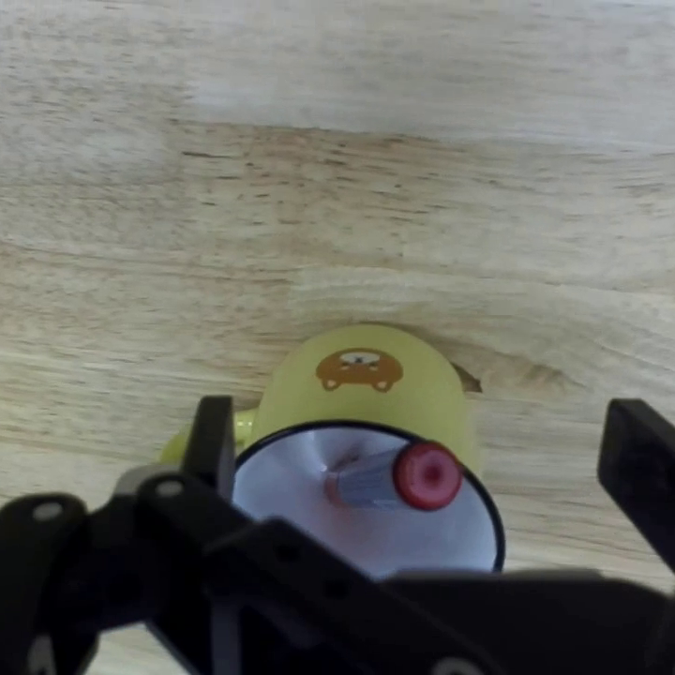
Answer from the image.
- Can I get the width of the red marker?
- 1.6 cm.
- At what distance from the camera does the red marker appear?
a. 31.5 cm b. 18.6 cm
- b.
